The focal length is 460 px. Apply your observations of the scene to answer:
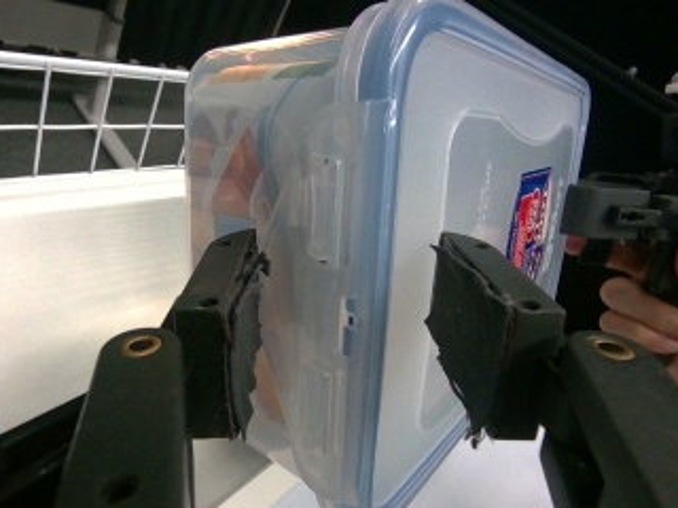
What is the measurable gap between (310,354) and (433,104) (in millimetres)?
68

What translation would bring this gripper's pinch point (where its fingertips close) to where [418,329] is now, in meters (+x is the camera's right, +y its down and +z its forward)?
(0.020, 0.013, 0.015)

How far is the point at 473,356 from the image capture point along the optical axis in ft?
0.286

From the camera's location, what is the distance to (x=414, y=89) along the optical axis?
0.096 m

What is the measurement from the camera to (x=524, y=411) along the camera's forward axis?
0.082 metres

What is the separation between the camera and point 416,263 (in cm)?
11.7

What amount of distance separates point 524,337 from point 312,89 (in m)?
0.066

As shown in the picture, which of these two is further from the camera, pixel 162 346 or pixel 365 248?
pixel 365 248

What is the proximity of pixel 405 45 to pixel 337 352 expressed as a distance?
0.067 metres

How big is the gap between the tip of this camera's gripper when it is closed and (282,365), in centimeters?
3.8

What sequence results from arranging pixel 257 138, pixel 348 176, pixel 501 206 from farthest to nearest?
pixel 501 206 → pixel 257 138 → pixel 348 176

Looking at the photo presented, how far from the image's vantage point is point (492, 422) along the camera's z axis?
0.271 feet

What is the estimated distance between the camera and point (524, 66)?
0.580 ft

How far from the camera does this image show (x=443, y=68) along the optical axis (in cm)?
10.8

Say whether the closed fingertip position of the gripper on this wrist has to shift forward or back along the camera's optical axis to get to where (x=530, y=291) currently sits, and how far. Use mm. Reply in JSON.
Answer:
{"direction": "back", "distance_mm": 31}

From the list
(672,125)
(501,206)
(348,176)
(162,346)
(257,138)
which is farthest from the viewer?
(672,125)

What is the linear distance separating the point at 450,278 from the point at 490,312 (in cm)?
1.7

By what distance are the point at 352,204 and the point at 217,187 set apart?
0.067 meters

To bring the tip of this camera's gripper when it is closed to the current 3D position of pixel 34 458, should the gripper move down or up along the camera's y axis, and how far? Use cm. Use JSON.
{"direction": "down", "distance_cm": 2.1}

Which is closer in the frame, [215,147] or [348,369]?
[348,369]

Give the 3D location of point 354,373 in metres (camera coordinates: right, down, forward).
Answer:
(0.003, 0.027, 0.105)

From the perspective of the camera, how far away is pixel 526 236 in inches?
8.64

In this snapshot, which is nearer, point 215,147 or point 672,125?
point 215,147

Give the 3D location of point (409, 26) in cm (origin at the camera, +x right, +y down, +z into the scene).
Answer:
(1.3, -4.4, 8.9)

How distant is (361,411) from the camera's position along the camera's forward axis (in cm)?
10.8

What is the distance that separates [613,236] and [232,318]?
0.679 feet

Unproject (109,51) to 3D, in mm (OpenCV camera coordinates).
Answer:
(-797, -702, 1531)
